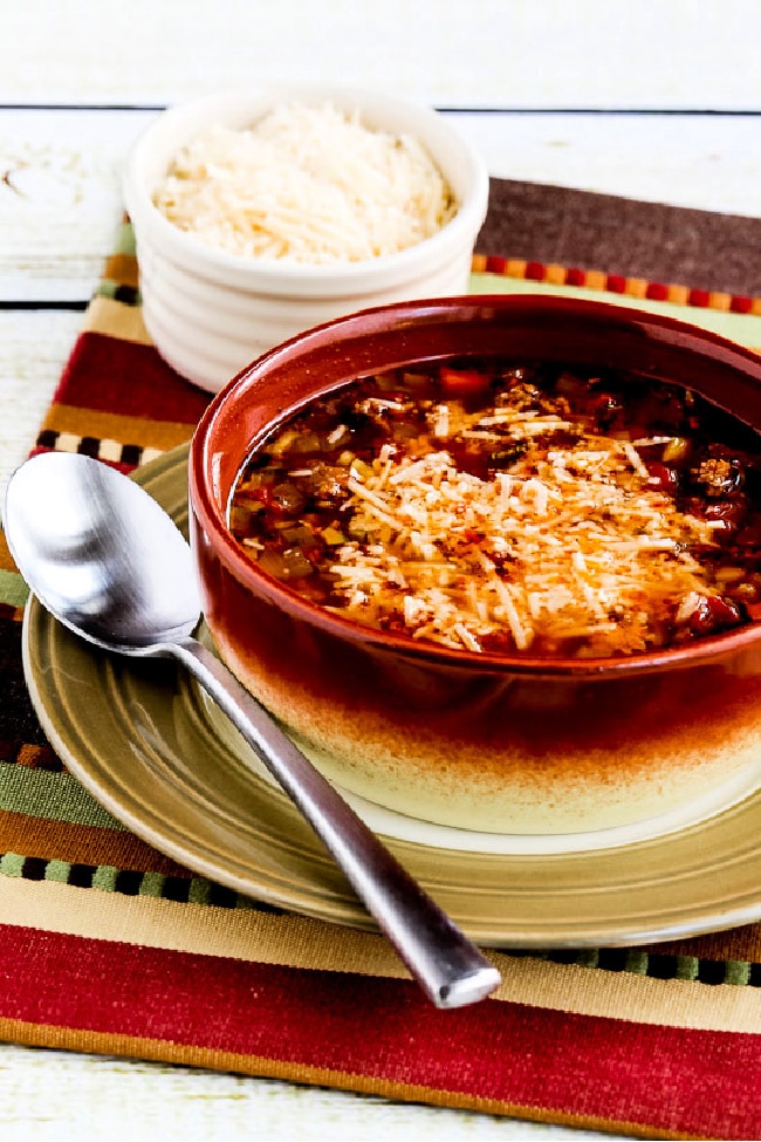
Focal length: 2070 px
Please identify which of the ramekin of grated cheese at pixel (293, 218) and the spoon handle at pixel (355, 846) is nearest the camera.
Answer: spoon handle
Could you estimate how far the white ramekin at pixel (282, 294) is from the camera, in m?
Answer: 0.527
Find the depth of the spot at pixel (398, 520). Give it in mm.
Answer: 422
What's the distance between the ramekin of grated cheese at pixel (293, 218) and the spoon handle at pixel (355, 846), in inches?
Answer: 9.0
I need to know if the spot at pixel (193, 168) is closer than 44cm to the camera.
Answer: No
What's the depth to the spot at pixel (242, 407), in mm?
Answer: 435
